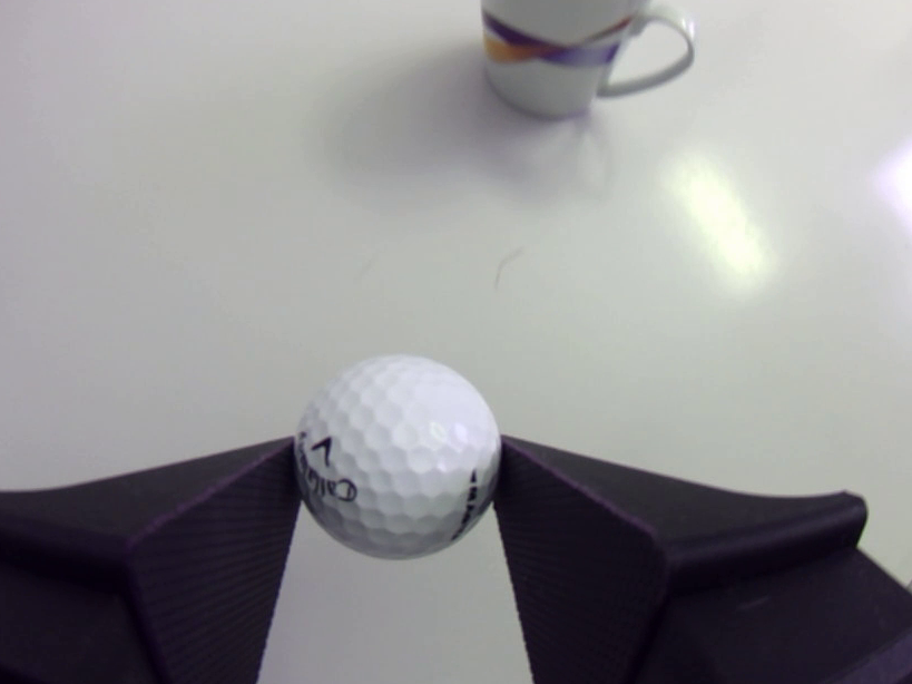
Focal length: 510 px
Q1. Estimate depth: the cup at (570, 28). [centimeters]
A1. 16.4

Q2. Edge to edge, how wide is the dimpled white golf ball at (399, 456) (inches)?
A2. 1.9

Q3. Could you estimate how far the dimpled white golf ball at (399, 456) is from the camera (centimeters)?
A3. 10.7

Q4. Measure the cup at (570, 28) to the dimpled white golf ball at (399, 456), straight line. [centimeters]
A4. 16.6

